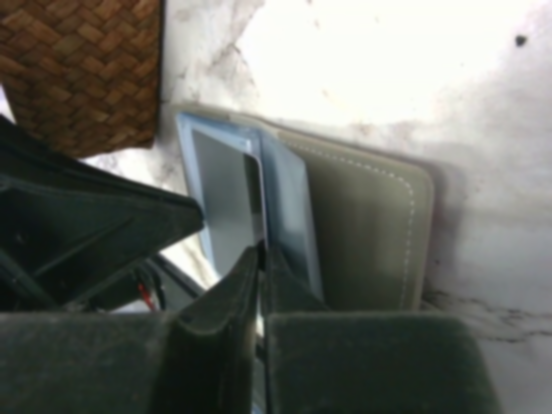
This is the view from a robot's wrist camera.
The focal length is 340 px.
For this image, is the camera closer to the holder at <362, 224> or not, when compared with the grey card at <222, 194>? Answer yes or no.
yes
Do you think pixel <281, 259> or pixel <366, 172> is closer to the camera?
pixel <366, 172>
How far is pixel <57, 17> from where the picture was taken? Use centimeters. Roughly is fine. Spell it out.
fifteen centimetres
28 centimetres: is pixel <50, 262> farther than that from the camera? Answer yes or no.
no
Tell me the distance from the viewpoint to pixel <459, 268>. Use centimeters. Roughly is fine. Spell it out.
nine centimetres
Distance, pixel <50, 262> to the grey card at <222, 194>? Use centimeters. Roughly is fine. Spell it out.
eight centimetres
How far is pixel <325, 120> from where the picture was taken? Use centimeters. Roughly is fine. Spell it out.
eleven centimetres
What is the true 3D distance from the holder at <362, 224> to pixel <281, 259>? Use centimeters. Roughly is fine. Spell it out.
three centimetres
